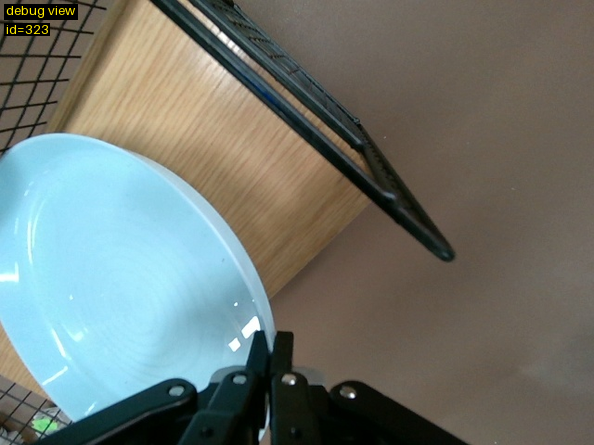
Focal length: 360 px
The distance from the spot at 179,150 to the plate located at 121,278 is 2.8 inches.
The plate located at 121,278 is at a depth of 7.2 inches.
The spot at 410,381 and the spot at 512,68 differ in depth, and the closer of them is the spot at 512,68.
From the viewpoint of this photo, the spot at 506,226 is 14.4 inches away.
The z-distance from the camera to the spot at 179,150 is 7.3 inches.
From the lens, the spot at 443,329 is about 16.6 inches away.
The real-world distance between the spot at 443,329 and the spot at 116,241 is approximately 14.9 inches.
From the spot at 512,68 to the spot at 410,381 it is 14.7 inches.
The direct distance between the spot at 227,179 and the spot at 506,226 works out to 12.0 inches.
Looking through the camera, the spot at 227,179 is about 7.5 inches away.
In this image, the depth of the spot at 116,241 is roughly 6.9 inches.
